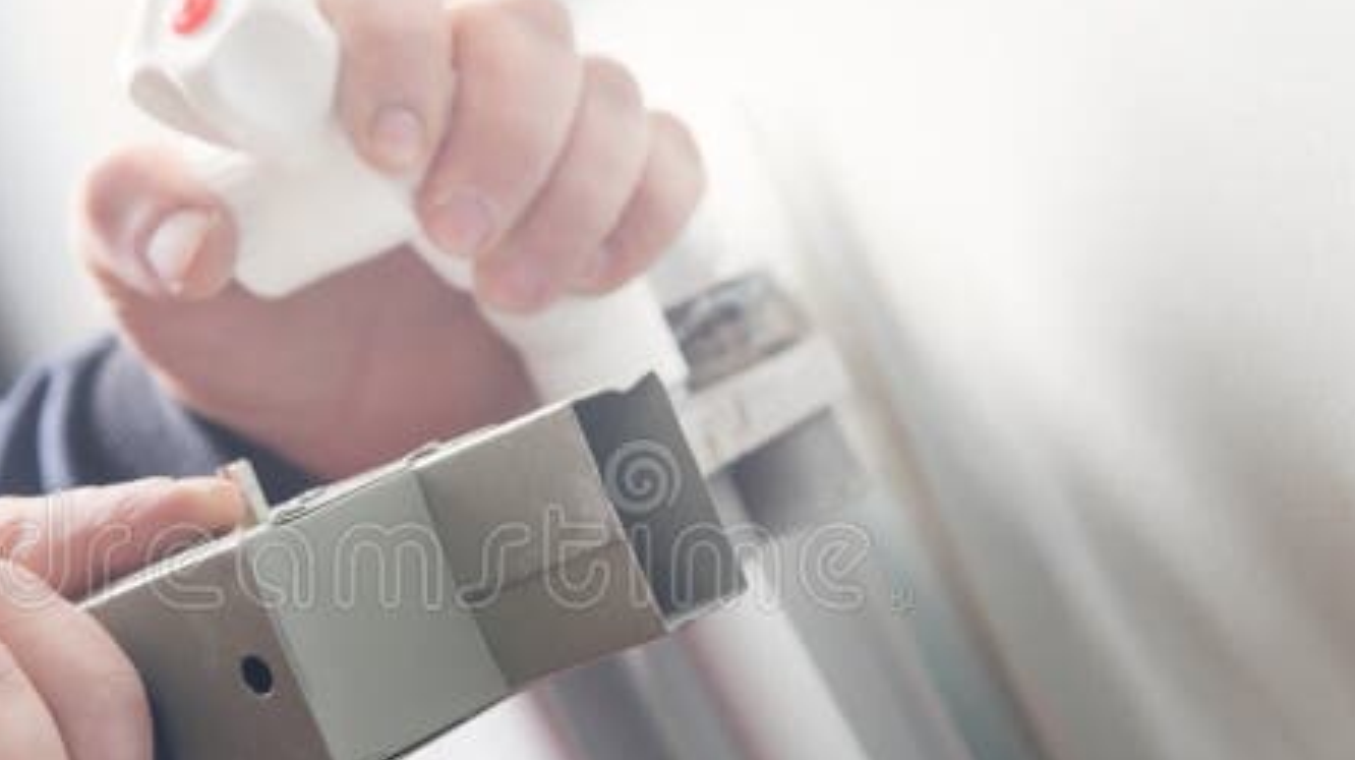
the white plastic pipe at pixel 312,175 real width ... 7.1 cm.
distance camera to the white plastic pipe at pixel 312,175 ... 62.4 cm.
